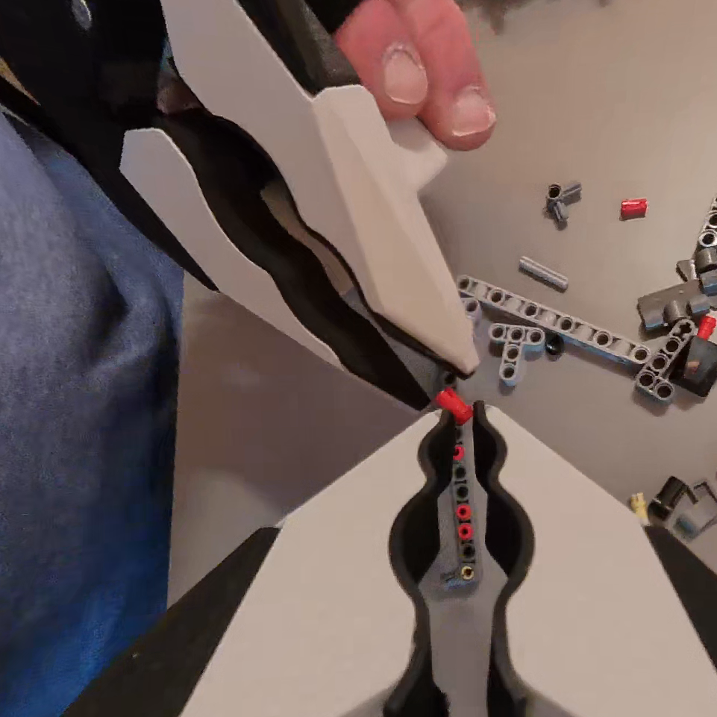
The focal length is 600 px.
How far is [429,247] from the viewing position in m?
0.142

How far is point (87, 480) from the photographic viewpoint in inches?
11.35

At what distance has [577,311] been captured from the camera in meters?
0.243

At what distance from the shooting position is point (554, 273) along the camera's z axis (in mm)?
248

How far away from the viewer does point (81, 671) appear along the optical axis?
0.941 ft

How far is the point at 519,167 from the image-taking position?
276 millimetres
